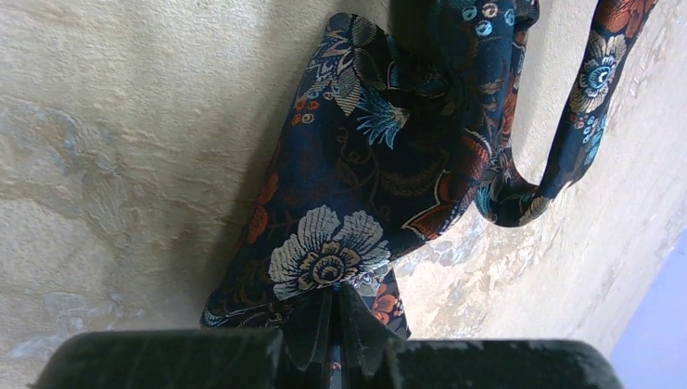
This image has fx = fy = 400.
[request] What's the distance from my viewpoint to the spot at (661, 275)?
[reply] 49.4 cm
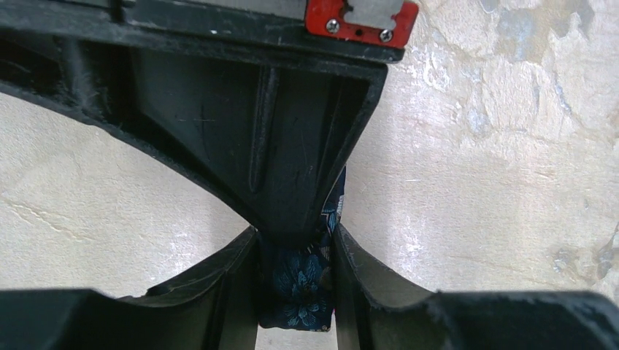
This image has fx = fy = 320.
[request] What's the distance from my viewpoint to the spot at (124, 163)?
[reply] 14.7 cm
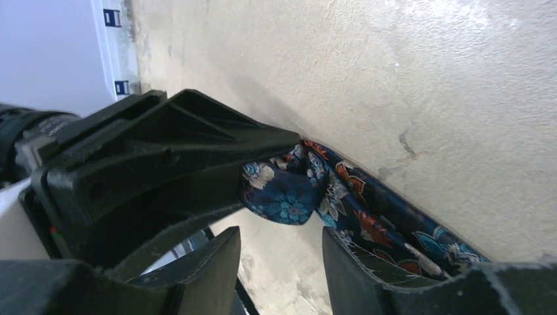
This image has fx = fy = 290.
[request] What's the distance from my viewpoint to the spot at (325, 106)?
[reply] 16.5 cm
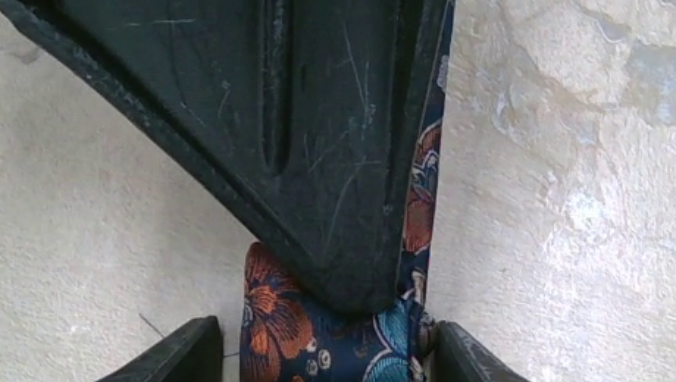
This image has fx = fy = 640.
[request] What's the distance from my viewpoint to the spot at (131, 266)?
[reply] 15.7 cm
